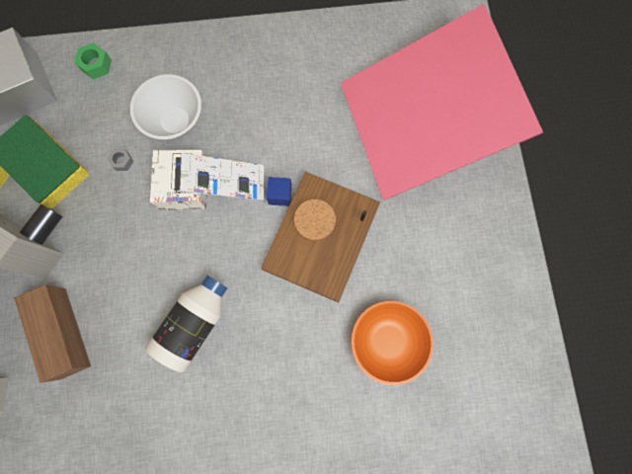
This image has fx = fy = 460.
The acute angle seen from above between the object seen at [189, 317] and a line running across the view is 58°.
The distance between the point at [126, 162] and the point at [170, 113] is 8.9 cm.
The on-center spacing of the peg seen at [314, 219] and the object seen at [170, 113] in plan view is 23.7 cm.
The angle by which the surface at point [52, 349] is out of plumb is 90°.
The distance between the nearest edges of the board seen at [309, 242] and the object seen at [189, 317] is 4.6 cm.
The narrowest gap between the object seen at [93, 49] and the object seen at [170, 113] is 8.3 cm.
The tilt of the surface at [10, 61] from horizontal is 0°.
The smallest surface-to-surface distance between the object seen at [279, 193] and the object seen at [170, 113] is 11.4 cm.
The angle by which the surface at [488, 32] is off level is 26°.
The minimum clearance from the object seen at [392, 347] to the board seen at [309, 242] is 3.3 cm.
